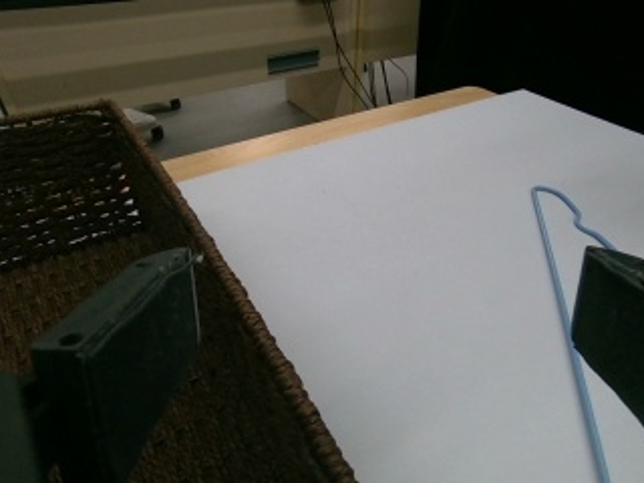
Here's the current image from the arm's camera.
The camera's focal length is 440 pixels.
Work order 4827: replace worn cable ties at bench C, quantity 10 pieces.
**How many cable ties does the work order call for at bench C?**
The work order calls for 10 pieces.

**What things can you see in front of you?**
I can see a woven basket, a hanger, a table with a white covering, some cables and my two gripper fingers.

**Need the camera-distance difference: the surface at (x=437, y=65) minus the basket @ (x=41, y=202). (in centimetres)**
101.8 centimetres.

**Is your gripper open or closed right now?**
My gripper is open, with a wide gap between its two fingers.

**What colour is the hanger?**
Light blue.

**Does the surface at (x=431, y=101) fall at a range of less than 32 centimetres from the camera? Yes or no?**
No.

